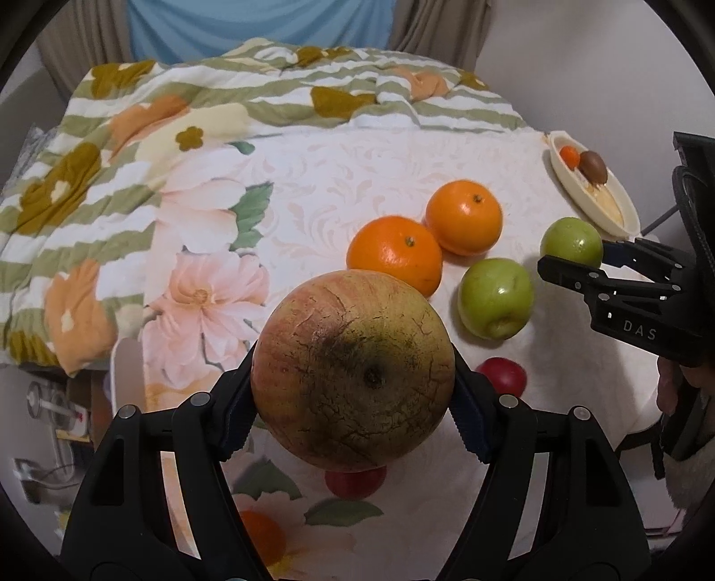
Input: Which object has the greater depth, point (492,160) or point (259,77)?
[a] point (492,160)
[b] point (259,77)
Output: b
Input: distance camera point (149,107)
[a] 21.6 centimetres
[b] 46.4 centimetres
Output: b
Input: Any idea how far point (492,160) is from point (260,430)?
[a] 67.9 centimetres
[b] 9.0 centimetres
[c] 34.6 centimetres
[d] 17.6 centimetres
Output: c
